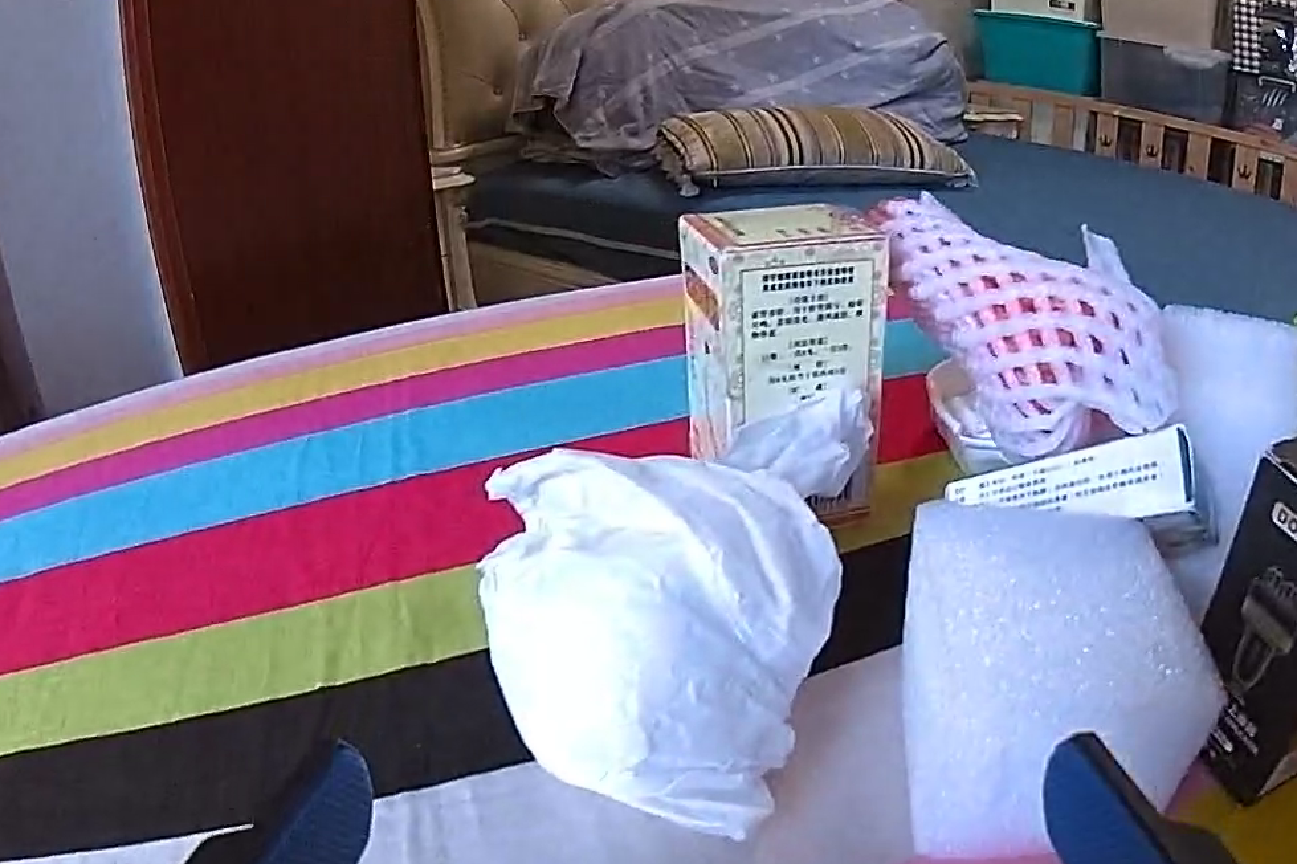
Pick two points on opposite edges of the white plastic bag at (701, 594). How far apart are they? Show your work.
Real span ≈ 7.9 cm
Edges: (492, 552), (829, 620)
Apparent span = sqrt((829 - 492)^2 + (620 - 552)^2) = 344 px
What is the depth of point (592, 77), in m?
1.538
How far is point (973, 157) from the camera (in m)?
1.794
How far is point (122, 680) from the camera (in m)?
0.216
